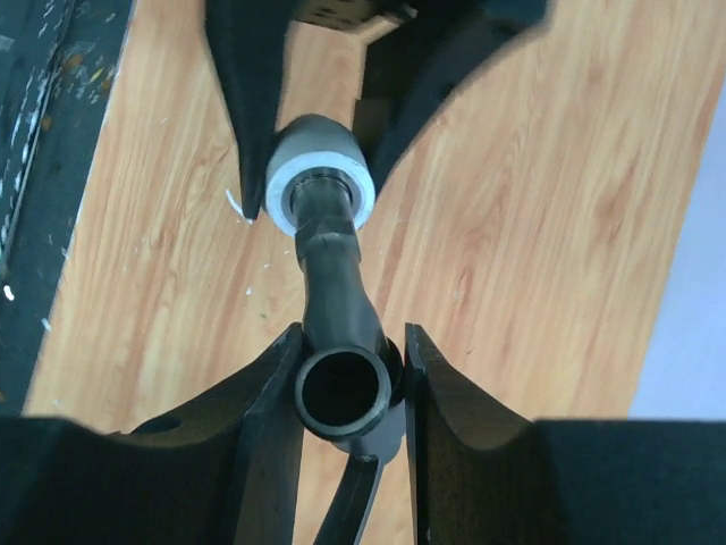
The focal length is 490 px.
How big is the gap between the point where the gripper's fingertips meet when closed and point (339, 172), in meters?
0.06

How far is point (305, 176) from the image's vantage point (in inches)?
6.49

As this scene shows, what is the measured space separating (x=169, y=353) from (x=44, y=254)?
0.12 metres

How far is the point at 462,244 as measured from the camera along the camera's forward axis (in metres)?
0.51

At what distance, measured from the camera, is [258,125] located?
159 millimetres

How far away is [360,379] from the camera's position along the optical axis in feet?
0.32

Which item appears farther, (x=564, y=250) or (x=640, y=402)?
(x=640, y=402)

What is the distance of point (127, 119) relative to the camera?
367 millimetres

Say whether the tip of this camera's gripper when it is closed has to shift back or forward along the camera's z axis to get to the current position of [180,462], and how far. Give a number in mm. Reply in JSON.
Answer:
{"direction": "back", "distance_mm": 116}

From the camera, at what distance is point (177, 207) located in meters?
0.39

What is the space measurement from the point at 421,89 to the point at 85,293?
0.32m

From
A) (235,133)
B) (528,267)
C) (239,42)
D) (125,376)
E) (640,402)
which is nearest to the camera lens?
(239,42)

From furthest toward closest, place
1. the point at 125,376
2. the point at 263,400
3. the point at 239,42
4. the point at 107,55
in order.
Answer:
the point at 125,376 → the point at 107,55 → the point at 239,42 → the point at 263,400

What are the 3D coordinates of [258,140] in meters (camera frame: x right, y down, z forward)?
(-0.035, -0.044, 0.164)

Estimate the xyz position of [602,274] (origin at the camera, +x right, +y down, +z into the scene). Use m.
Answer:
(0.306, 0.002, 0.612)

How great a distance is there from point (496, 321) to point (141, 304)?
363mm

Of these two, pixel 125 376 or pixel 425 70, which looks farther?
pixel 125 376

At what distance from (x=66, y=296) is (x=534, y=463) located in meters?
0.41

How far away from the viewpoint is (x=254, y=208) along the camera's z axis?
0.641 feet

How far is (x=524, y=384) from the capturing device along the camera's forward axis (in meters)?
0.58

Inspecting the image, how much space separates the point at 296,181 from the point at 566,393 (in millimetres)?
561

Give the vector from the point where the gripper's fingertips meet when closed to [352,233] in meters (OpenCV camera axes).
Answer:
(-0.002, -0.031, 0.001)

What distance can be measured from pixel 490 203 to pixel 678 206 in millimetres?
331

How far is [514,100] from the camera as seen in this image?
515 millimetres

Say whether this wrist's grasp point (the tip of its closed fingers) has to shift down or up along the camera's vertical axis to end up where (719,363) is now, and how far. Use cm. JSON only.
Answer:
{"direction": "down", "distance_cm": 9.5}

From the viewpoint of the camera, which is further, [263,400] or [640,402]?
[640,402]

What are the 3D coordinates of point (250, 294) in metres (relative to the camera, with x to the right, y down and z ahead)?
(-0.097, 0.019, 0.424)
